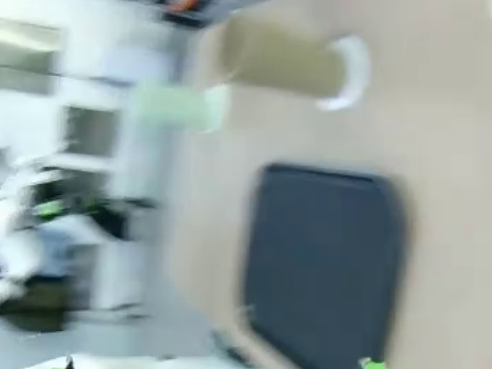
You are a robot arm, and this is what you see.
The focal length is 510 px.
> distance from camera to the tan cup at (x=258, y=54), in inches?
20.8
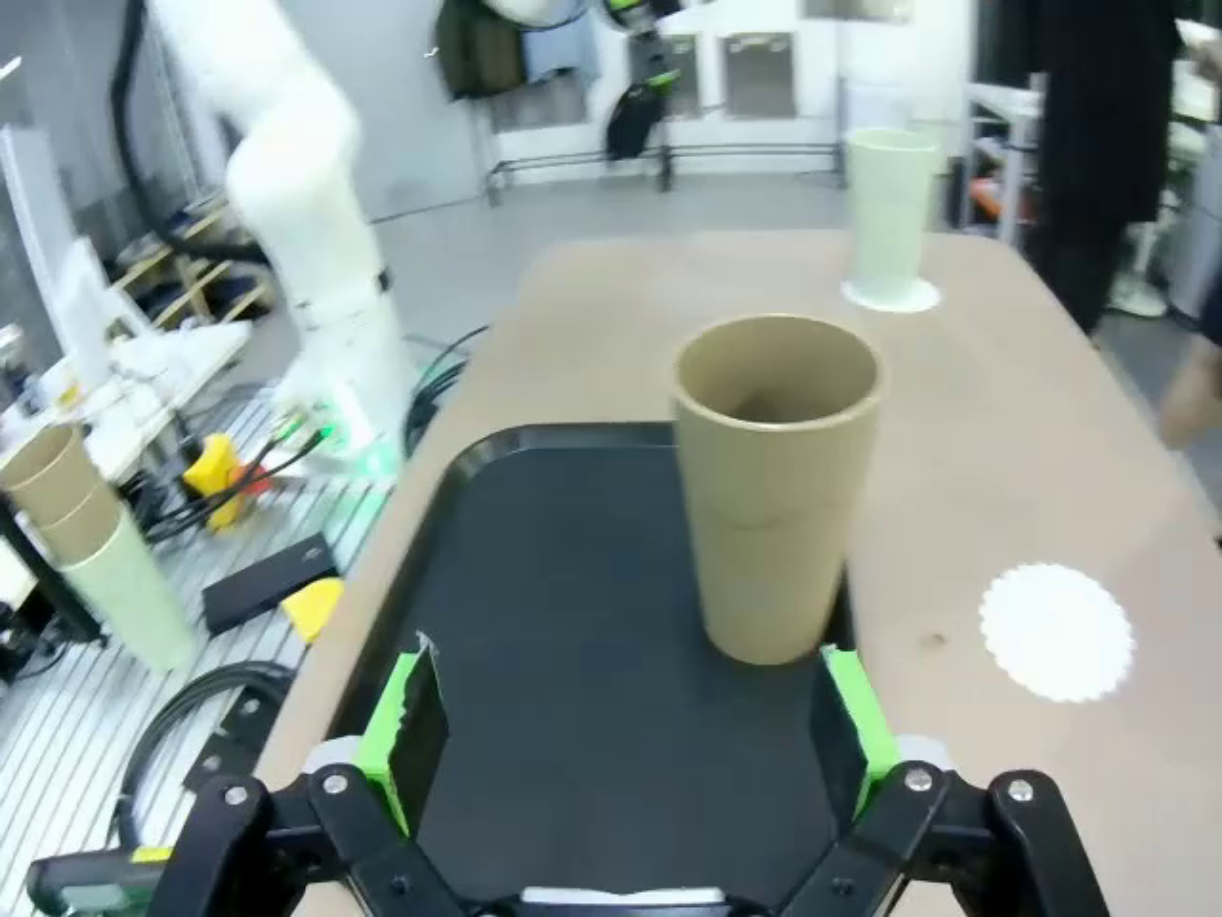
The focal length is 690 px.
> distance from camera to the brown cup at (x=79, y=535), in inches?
17.2
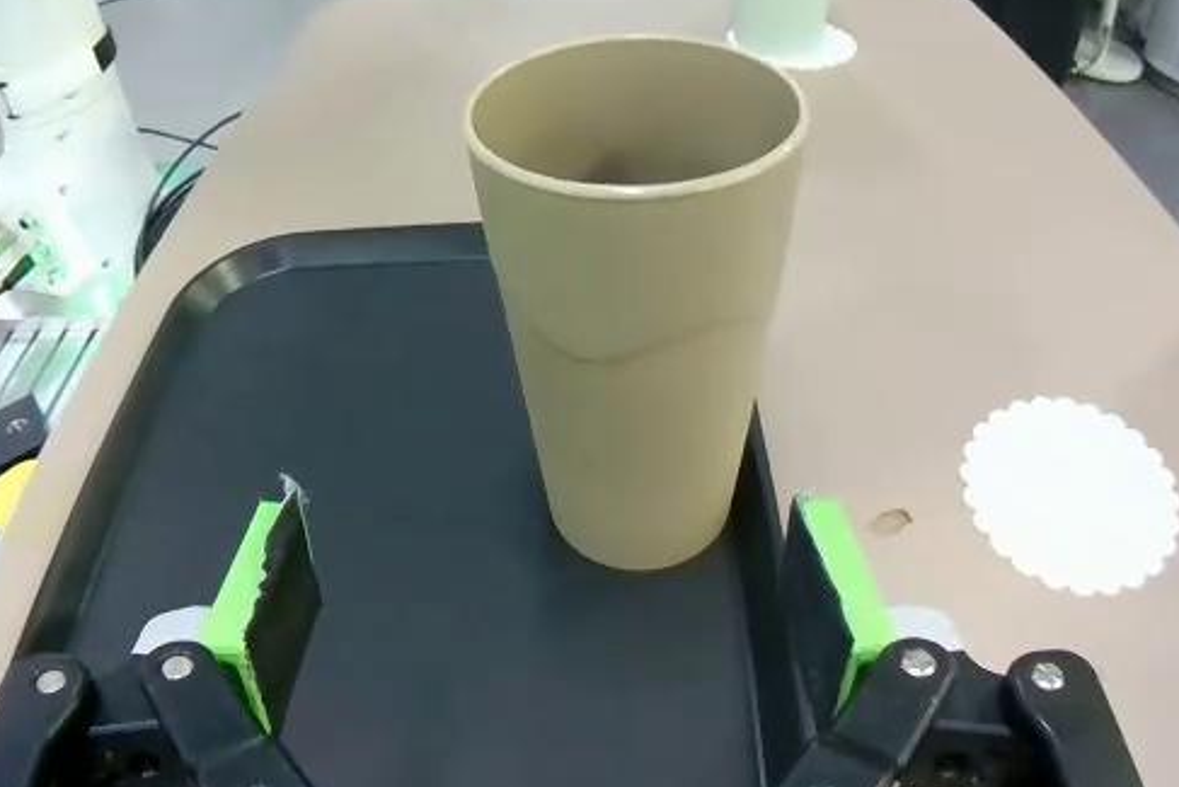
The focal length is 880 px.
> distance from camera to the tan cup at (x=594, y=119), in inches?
10.0
